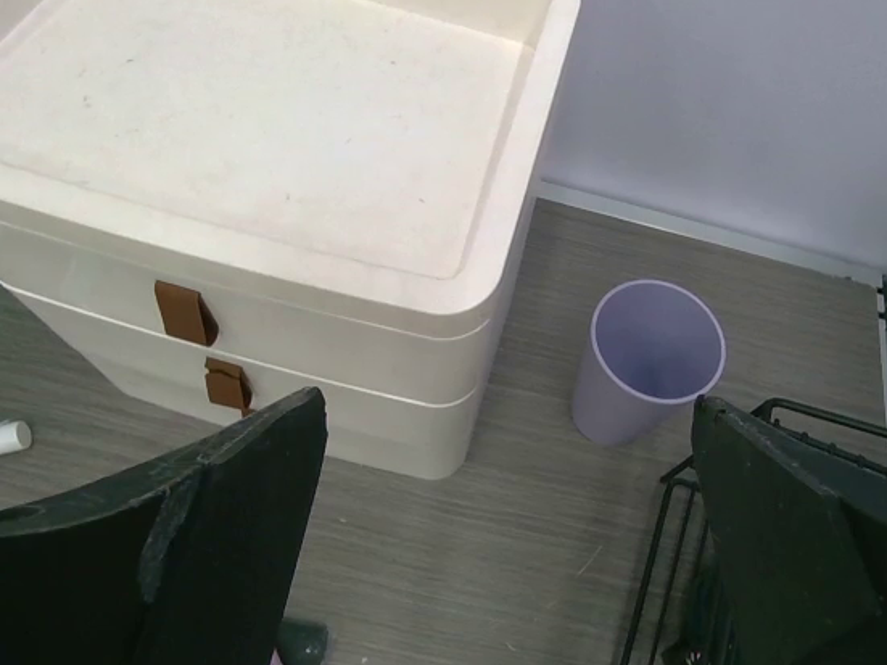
Along the approach direction, how far is the drawer @ x=351, y=351 past the fingertips? Close to 9.9 cm.
With respect to the gripper, is the drawer @ x=351, y=351 located on the left or on the right? I'd say left.
